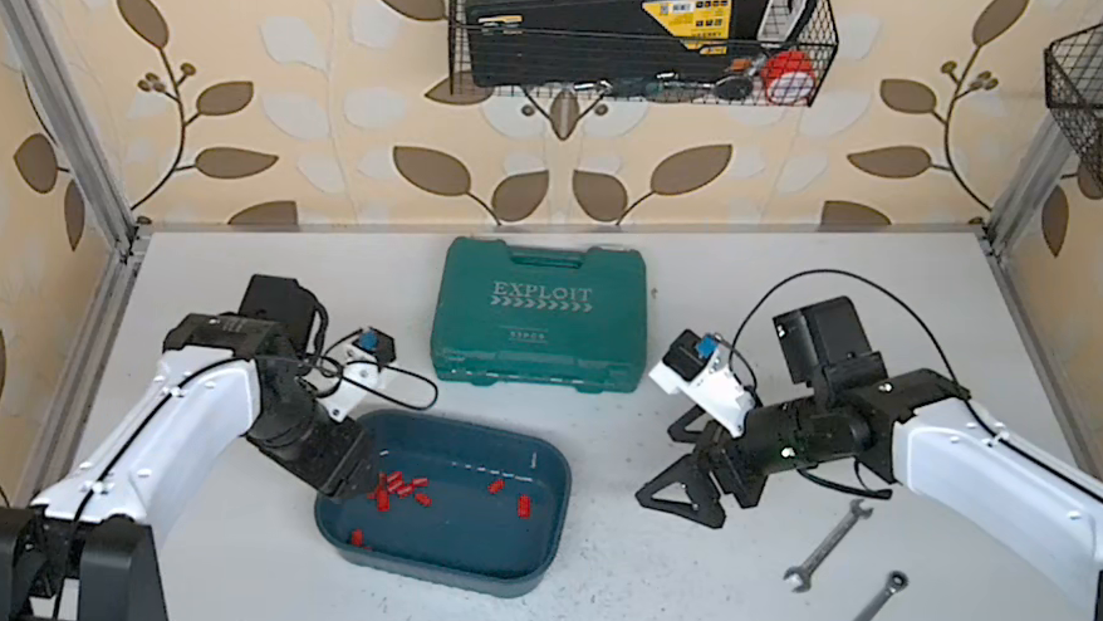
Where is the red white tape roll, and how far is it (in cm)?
(789, 73), 88.0 cm
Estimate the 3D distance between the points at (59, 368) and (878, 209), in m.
1.081
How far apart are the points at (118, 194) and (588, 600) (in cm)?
80.7
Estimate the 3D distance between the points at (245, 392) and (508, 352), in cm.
45.5
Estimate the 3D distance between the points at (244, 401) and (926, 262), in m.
0.928
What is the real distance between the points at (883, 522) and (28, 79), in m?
1.060
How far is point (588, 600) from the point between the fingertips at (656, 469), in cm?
15.9
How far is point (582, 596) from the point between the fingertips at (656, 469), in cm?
15.9
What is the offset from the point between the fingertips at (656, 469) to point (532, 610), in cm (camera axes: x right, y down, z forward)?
-11.4, 14.6, 4.9
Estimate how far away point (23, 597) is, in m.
0.503
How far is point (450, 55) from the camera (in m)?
0.854
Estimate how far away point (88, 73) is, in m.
1.086
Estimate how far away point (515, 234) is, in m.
1.257
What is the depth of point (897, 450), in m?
0.632
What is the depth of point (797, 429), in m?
0.747
